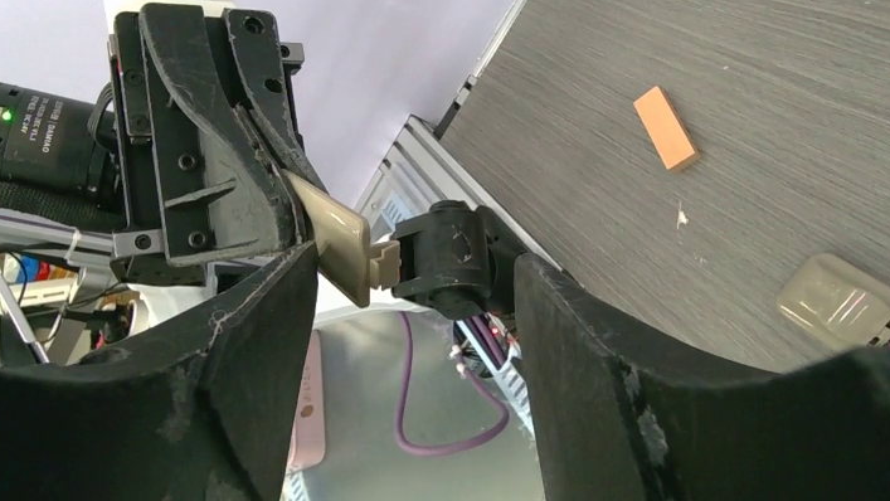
What's the depth to the orange block? Reply in plain English.
Depth: 44.4 cm.

Based on this wrist cam shot, is the orange block left of where the TCP is now? True or false?
False

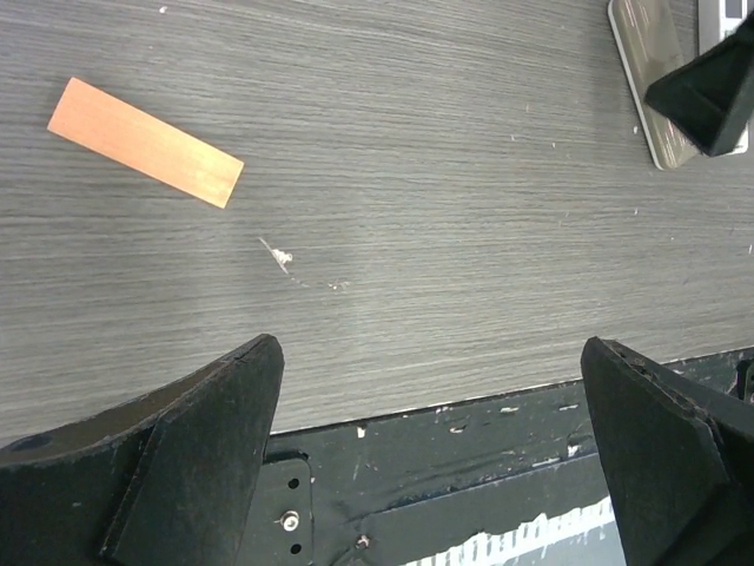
What's the depth to the orange block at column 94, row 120? Reply in plain English.
Depth: 21.8 cm.

Based on this wrist cam shot, is the orange block left of where the TCP is now? True or false?
True

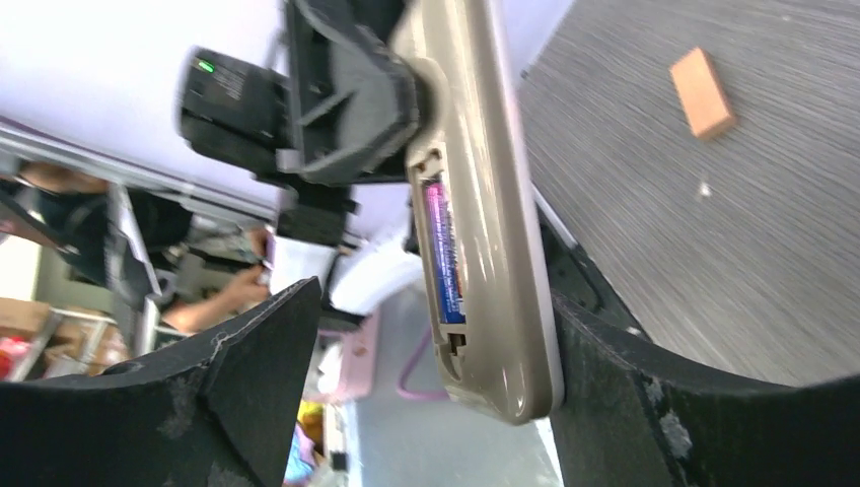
What's the depth to the orange block? Reply in plain English.
Depth: 31.9 cm.

Based on this wrist cam shot, is the orange block left of where the TCP is now? True or false?
False

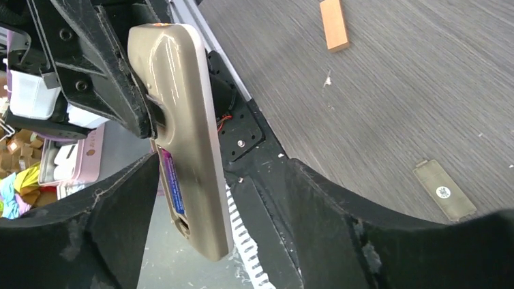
What's the depth to the orange block? Reply in plain English.
Depth: 39.2 cm.

Based on this wrist cam shot, is the orange block left of where the TCP is now? True or false?
False

